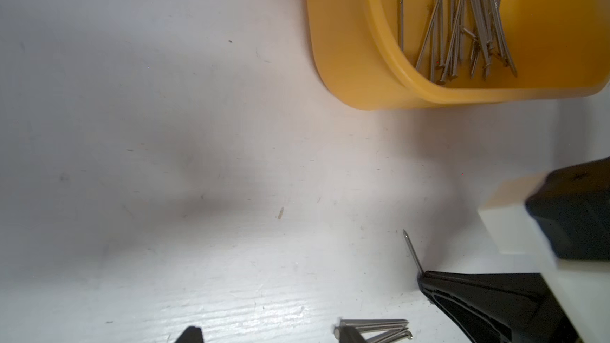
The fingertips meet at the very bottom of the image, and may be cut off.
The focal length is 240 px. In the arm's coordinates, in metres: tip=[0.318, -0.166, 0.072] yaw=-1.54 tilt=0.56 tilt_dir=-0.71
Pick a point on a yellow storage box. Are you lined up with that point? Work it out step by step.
Yellow storage box: at (352, 62)
Spot straight below the gripper: (237, 281)
Error right in the image: about 0.051 m
Error up in the image: about 0.115 m
Image right, in the arm's axes = (cos(yaw), sin(yaw)) = (cos(-1.54), sin(-1.54)) = (0.031, -1.000)
Image up, in the arm's axes = (-sin(yaw), cos(yaw)) = (1.000, 0.031)
Move = error right * image right + error up * image up = 0.051 * (0.031, -1.000) + 0.115 * (1.000, 0.031) = (0.117, -0.047) m
Goal = tip + move = (0.318, -0.166) + (0.117, -0.047) = (0.435, -0.213) m
Length of the move = sqrt(0.117^2 + (-0.047)^2) = 0.126 m
Lined up (within 0.02 m)? 0.126 >= 0.02, so no
